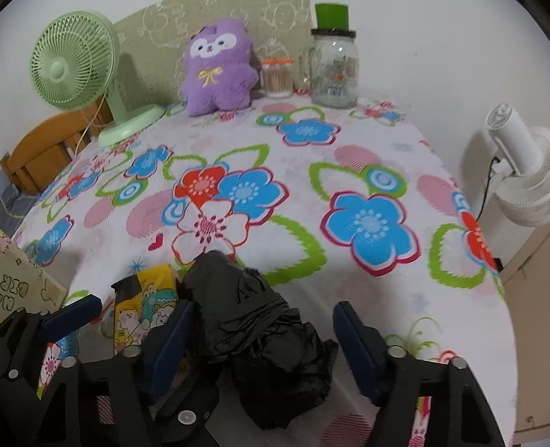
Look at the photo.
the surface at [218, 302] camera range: 11.0 cm
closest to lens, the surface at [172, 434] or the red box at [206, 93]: no red box in this image
